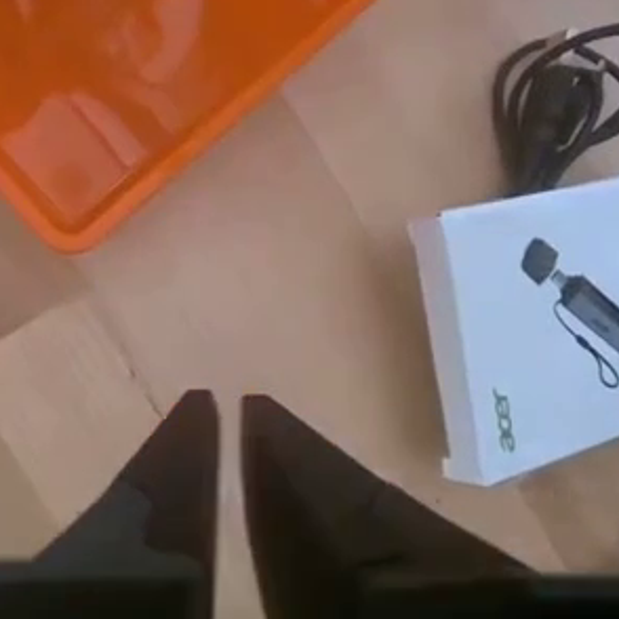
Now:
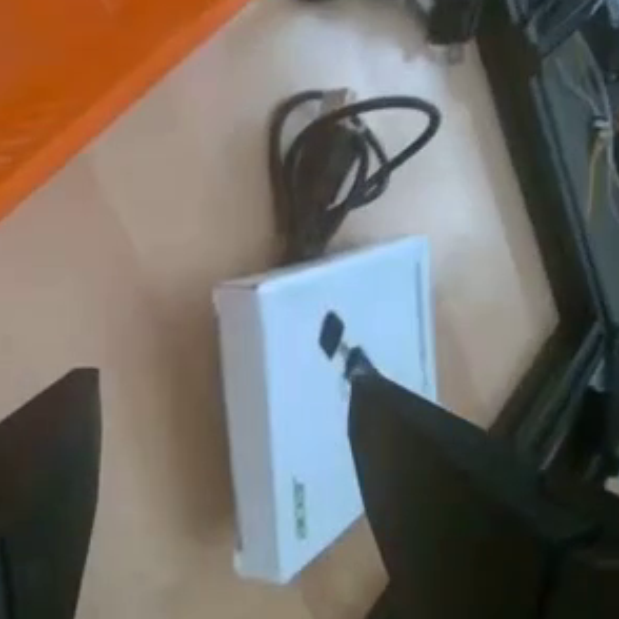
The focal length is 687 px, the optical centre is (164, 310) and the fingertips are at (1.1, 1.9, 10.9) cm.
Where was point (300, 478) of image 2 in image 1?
[501, 391]
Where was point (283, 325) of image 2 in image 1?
[469, 248]
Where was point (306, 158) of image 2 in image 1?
[528, 103]
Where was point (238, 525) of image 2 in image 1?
[444, 434]
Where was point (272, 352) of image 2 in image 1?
[458, 273]
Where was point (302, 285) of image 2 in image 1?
[496, 213]
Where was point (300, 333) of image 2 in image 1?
[493, 257]
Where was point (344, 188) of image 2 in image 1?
[577, 126]
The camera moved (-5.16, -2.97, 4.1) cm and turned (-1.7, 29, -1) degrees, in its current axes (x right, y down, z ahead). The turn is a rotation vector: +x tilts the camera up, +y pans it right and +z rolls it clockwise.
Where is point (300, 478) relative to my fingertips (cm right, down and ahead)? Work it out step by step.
Same point in image 1: (501, 391)
Lens distortion: small
Corrected for the turn = (501, 391) rotated by (1.7, -29, 1) degrees = (128, 365)
Shift in x = 128 − 300 = -172 px
Pixels from centre = 128 − 164 = -36 px
Depth = (focal length × move right − pixels from centre × move ahead) / shift = (687 × (-5.16) − (-36) × 4.1) / (-172) = (-3544.92 − (-147.6)) / (-172) = -3397.32 / (-172) = 19.8 cm
Right of the camera = (x − centre x) × depth / focal length = (300 − 164) × 19.8 / 687 = 3.9 cm
Down from the camera = (y − centre y) × depth / focal length = (478 − 310) × 19.8 / 687 = 4.8 cm
From the fingertips = (right, down, depth) − fingertips = (3.9, 4.8, 19.8) − (1.1, 1.9, 10.9) = (2.8, 2.9, 8.9) cm
Between the fingers? no
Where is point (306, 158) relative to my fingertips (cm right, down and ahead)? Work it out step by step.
Same point in image 1: (528, 103)
Lens distortion: small
Corrected for the turn = (528, 103) rotated by (1.7, -29, 1) degrees = (156, 109)
Shift in x = 156 − 306 = -150 px
Pixels from centre = 156 − 164 = -8 px
Depth = (focal length × move right − pixels from centre × move ahead) / shift = (687 × (-5.16) − (-8) × 4.1) / (-150) = (-3544.92 − (-32.8)) / (-150) = -3512.12 / (-150) = 23.4 cm
Right of the camera = (x − centre x) × depth / focal length = (306 − 164) × 23.4 / 687 = 4.8 cm
Down from the camera = (y − centre y) × depth / focal length = (158 − 310) × 23.4 / 687 = -5.2 cm
From the fingertips = (right, down, depth) − fingertips = (4.8, -5.2, 23.4) − (1.1, 1.9, 10.9) = (3.7, -7.1, 12.5) cm
Between the fingers? no
